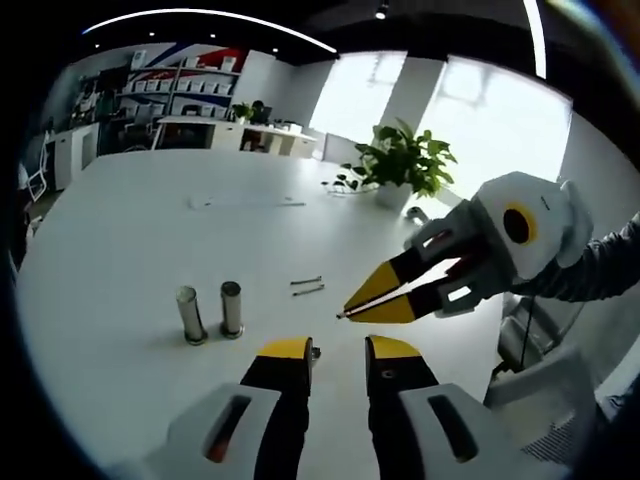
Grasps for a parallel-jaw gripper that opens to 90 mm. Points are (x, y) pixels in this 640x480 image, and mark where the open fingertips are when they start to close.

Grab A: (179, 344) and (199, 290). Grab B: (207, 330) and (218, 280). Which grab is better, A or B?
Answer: A

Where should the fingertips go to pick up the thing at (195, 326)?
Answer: [[170, 318], [210, 311]]

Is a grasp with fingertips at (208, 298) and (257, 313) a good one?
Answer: Yes

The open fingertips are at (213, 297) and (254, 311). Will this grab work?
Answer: Yes

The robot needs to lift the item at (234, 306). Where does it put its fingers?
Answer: [[210, 310], [251, 312]]

